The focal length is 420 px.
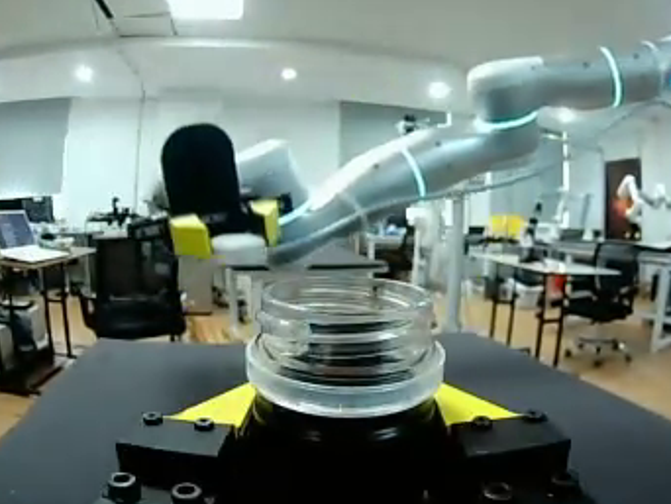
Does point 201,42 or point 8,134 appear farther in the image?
point 8,134

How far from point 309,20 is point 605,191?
4.396 metres

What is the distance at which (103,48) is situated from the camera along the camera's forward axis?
9.464 ft

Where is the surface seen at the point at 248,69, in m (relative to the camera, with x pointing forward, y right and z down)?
(3.729, -0.858, -1.774)

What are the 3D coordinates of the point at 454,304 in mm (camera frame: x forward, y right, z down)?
(2966, 870, 397)

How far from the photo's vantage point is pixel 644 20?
218.5 cm

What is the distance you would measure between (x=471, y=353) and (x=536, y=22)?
10.237 ft

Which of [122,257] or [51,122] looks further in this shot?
[51,122]

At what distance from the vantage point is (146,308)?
2.037 meters

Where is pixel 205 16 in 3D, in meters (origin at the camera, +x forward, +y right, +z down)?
(2.721, -1.012, -1.797)

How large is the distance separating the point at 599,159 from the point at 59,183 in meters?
6.812

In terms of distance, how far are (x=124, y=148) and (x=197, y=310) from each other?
198.6 cm

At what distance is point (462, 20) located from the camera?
2.800 m

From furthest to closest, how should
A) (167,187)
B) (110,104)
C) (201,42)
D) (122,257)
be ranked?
(110,104), (201,42), (122,257), (167,187)

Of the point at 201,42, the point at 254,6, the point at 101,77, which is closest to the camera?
the point at 254,6

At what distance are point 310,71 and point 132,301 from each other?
9.317 feet

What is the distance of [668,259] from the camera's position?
2.648 meters

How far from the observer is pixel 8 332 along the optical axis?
1.802 meters

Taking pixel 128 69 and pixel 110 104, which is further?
pixel 110 104

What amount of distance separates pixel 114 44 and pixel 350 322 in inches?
151.51

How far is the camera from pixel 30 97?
3.732m

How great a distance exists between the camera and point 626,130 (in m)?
4.511

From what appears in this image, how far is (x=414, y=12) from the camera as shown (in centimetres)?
273.7
